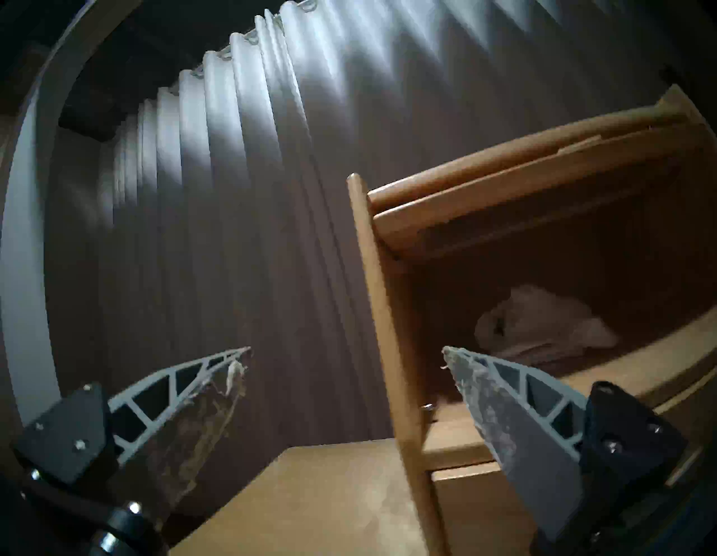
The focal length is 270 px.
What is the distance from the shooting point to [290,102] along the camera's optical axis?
1.238 meters

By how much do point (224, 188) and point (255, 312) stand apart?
2.124 ft

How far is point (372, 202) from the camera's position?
257mm

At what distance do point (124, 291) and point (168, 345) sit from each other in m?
0.513

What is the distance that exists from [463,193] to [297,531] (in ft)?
1.447

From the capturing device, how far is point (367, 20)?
47.04 inches

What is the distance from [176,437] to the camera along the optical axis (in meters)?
0.061

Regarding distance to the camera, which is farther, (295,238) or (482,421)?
(295,238)

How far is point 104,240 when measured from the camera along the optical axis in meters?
1.580

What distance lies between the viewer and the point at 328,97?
120.7cm

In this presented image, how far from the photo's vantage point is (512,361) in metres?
0.247

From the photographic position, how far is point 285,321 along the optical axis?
115.3 cm

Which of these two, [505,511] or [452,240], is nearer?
[505,511]

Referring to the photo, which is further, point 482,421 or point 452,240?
point 452,240

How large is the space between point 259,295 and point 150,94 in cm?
205.5

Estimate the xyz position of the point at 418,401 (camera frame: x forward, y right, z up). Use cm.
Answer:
(19.8, 4.8, -9.3)

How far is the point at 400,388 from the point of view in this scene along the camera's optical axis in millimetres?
175

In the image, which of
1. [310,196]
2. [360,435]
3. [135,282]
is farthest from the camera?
[135,282]

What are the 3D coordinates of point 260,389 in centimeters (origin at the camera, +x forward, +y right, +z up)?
(116.5, -41.8, -50.0)

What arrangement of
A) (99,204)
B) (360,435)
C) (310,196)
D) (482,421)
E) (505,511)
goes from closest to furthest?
(482,421), (505,511), (360,435), (310,196), (99,204)

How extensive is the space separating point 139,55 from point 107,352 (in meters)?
2.641

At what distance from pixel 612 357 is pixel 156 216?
1881 millimetres

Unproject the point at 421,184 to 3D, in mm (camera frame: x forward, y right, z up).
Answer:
(246, 62, 84)
